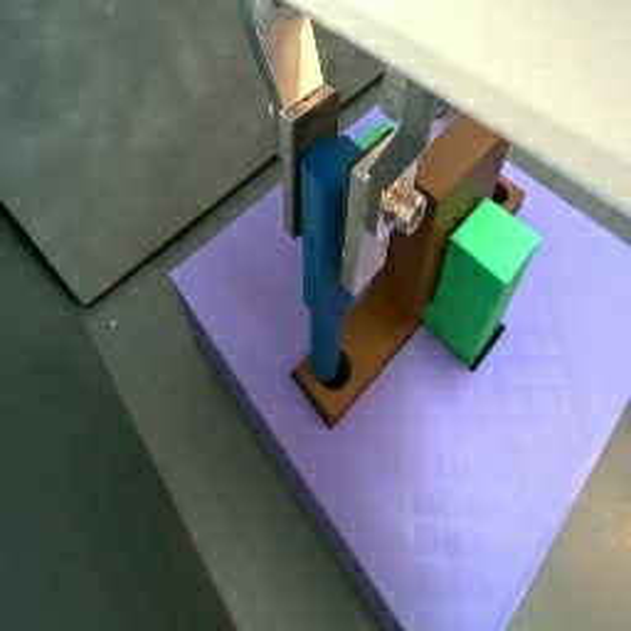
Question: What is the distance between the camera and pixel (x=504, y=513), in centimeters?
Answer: 17.7 centimeters

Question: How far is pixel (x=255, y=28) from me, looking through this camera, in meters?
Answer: 0.114 meters

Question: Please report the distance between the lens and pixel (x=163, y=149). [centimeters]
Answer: 33.0 centimeters

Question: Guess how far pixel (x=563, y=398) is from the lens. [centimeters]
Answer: 20.0 centimeters

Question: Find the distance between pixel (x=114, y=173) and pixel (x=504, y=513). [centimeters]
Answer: 32.4 centimeters

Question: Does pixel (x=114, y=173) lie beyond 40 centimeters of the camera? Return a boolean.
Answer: false

